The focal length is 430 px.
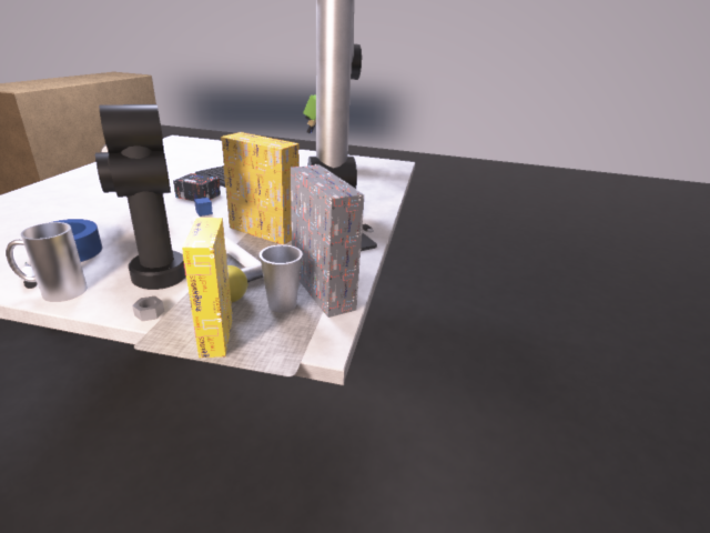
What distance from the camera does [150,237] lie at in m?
0.730

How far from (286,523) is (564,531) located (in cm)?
79.9

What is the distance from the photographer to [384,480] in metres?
1.358

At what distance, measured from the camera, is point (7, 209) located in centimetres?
102.7

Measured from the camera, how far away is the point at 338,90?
92.7 cm

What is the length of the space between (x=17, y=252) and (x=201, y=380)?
968 mm

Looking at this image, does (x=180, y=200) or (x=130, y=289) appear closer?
(x=130, y=289)

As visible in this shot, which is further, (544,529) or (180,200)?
(544,529)

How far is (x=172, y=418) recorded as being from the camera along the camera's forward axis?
59.97 inches

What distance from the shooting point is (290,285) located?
0.695 meters

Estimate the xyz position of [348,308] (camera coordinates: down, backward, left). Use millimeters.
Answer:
(70, -726, 10)

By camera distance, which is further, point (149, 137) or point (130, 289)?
point (130, 289)

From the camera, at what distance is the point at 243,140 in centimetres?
88.5

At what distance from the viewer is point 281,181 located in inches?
34.34

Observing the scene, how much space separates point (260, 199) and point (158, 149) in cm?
26.2

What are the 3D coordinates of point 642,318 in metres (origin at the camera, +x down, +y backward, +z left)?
(0.269, -2.256, -1.503)

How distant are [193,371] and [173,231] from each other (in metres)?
0.939
